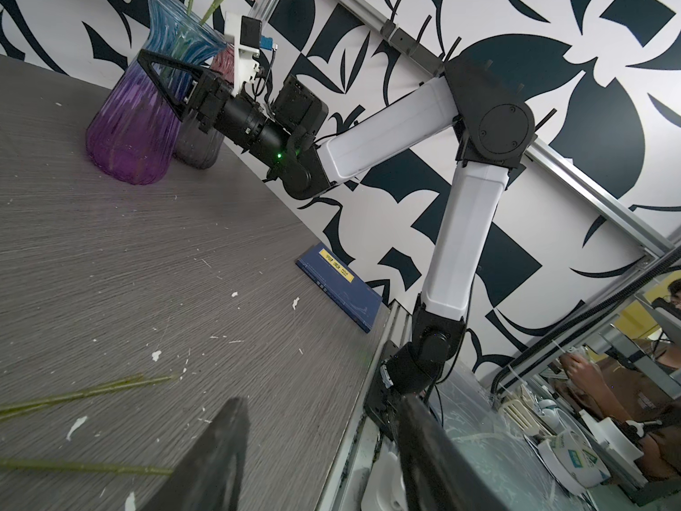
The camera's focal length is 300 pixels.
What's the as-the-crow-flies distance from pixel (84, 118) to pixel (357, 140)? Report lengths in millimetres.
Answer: 434 millimetres
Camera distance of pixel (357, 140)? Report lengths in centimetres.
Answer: 39.5 centimetres
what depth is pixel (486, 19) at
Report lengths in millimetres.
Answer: 640 millimetres
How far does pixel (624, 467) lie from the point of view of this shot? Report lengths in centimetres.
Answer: 100.9 centimetres
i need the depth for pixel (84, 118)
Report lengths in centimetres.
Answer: 43.7 centimetres
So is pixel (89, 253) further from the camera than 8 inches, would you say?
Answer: yep
